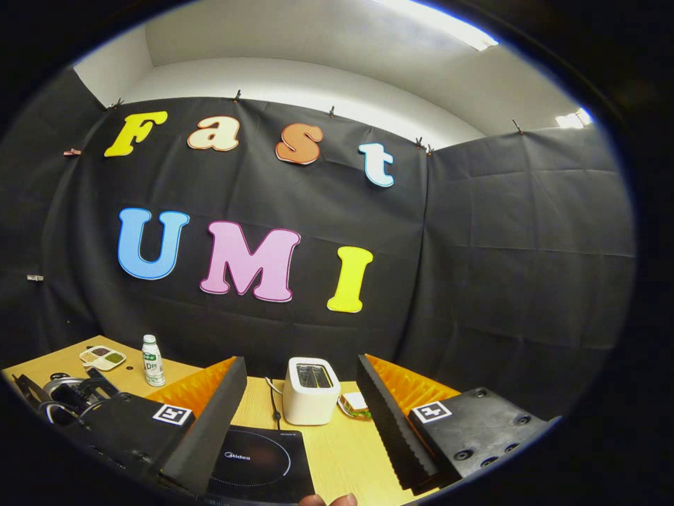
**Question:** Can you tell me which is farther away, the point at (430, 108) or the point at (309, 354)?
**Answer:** Looks like the point at (430, 108).

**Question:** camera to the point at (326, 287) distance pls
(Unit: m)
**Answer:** Somewhere near 0.939 metres.

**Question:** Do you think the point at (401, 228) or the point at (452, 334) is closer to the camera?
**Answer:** The closer one is the point at (452, 334).

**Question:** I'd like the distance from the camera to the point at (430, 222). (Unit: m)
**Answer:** About 1.183 metres from the camera.

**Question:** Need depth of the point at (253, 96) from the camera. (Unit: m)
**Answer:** Roughly 0.897 metres from the viewpoint.

